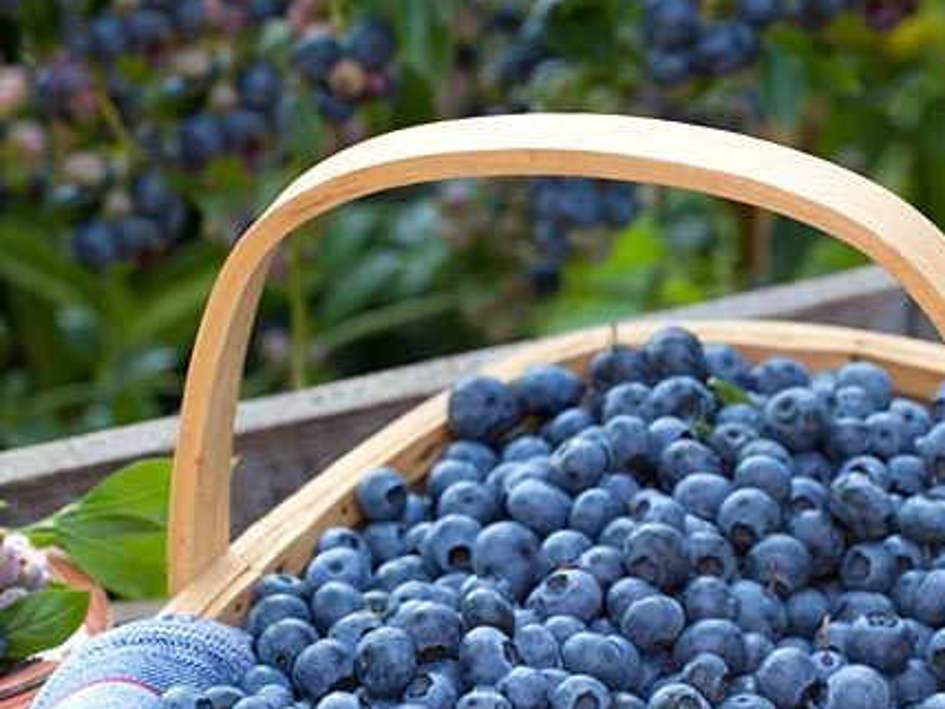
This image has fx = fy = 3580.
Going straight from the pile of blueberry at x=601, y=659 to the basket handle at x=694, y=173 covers 0.120 m.
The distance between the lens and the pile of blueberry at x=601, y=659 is 0.865 m.
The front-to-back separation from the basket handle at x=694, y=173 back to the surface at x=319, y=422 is 0.284 m.
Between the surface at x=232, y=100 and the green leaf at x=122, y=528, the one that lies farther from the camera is the surface at x=232, y=100.
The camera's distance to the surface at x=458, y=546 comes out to 0.926 m.
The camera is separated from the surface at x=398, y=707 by 0.852 m.
